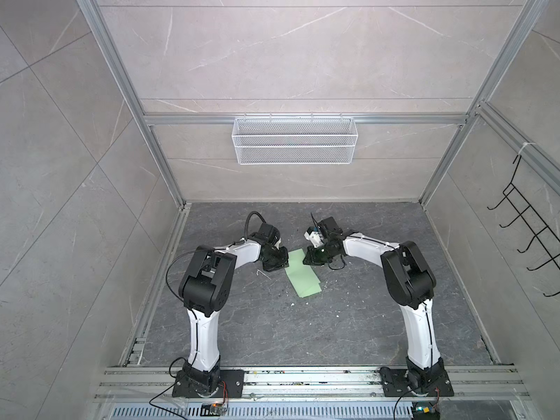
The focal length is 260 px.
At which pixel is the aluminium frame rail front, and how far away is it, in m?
(128, 383), 0.760 m
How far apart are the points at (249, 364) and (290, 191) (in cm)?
74.9
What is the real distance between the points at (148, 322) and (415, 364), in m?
0.850
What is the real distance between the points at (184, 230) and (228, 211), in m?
0.213
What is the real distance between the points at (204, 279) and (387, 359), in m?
0.624
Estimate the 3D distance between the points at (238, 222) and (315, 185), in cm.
40.0
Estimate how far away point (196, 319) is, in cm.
57.0
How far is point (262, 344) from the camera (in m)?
0.821
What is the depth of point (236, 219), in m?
1.172
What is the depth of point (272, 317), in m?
0.881
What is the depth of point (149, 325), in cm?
86.9
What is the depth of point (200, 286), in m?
0.545
